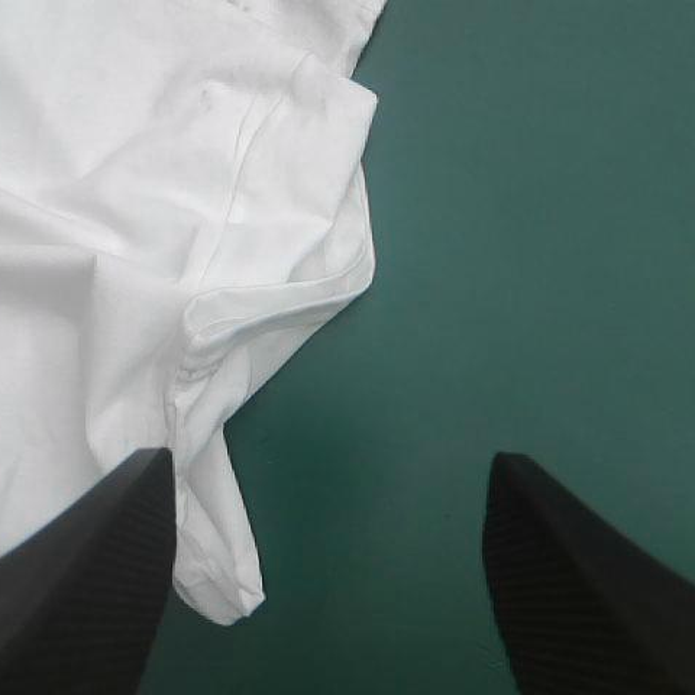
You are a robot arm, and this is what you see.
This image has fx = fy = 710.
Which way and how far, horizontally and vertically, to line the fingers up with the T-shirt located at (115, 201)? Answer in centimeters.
left 9.3 centimetres / up 0.8 centimetres
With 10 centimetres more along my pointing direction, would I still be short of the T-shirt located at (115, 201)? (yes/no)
yes
